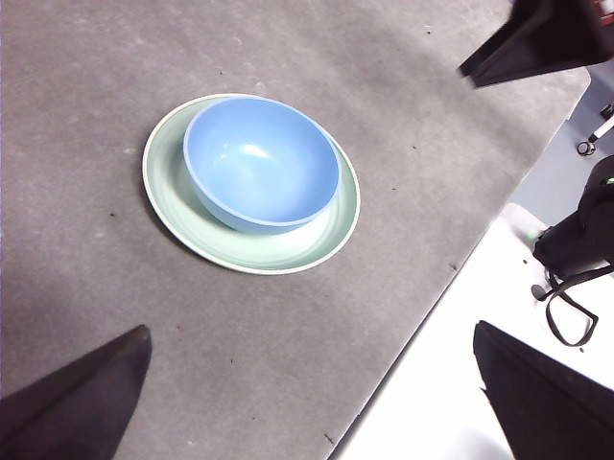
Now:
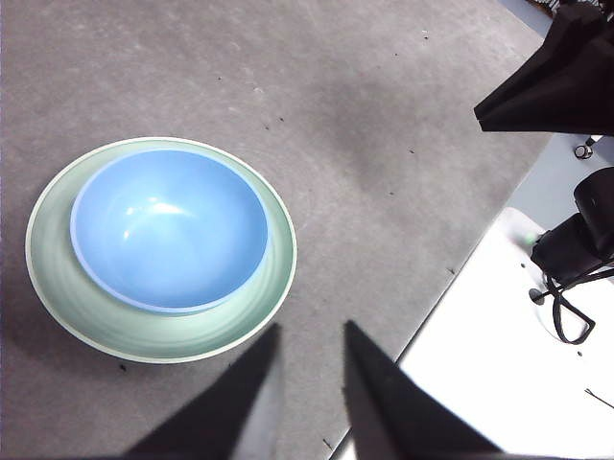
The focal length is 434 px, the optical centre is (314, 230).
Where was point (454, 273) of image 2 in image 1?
[456, 269]
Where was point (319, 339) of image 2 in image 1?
[321, 335]
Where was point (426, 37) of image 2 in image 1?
[429, 32]
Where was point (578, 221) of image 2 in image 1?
[579, 218]
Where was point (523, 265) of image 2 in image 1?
[525, 261]
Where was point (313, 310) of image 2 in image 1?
[314, 306]
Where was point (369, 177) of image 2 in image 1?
[371, 173]
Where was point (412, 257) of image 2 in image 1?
[413, 252]
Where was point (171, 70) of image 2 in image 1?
[172, 64]
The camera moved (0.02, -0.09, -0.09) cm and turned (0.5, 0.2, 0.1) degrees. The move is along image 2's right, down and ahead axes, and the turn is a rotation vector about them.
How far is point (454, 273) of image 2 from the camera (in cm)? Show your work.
Match in image 1: (456, 269)
Lens distortion: small
Corrected for the turn = (456, 269) rotated by (-0.5, -0.2, -0.1) degrees = (455, 273)
Disparity in x = 455 - 454 = 1 px, too small to triangulate
Depth by eye: about 46.0 cm
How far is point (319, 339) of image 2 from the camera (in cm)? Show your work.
Match in image 1: (321, 335)
Lens distortion: small
Corrected for the turn = (321, 335) rotated by (-0.5, -0.2, -0.1) degrees = (320, 339)
Disparity in x = 320 - 319 = 1 px, too small to triangulate
Depth by eye: about 37.1 cm
